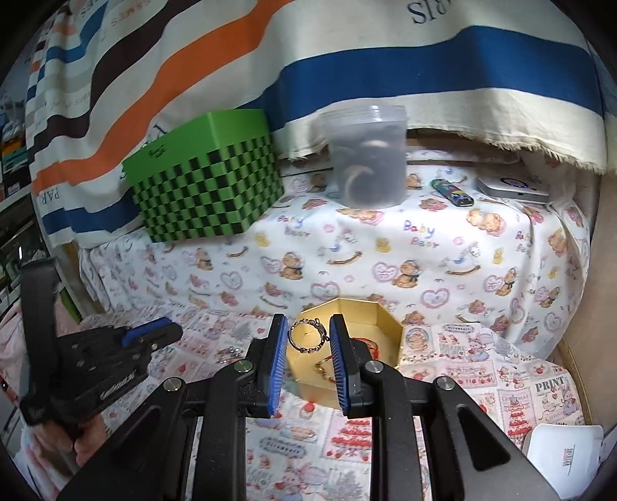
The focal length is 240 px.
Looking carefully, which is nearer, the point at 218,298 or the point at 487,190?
the point at 487,190

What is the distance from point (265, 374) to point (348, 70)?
283 millimetres

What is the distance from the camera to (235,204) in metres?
0.225

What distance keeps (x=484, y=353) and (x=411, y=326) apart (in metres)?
0.102

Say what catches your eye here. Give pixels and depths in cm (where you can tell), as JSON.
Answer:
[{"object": "green checkered box", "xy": [208, 185], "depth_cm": 21.7}, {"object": "lighter", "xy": [451, 192], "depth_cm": 21.6}, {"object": "silver chain ring", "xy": [309, 335]}, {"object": "lidded translucent tub", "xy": [366, 157], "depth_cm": 20.5}, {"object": "white card", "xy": [563, 454]}]

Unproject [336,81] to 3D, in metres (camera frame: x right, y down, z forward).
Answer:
(0.030, -0.195, 0.204)

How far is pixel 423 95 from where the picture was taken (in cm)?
20.6

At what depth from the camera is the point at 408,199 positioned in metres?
0.238

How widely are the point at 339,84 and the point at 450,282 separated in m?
0.251

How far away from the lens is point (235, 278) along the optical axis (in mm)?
311

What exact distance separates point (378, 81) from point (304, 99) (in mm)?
92

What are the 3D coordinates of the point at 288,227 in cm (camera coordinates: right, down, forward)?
(-2.1, -3.4, 24.8)

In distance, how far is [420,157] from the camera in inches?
10.62

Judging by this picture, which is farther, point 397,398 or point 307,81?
point 307,81

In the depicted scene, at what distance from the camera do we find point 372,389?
7.0cm

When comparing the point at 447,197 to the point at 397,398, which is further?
the point at 447,197

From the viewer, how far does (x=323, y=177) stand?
31.6cm

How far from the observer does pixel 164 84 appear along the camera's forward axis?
219 mm
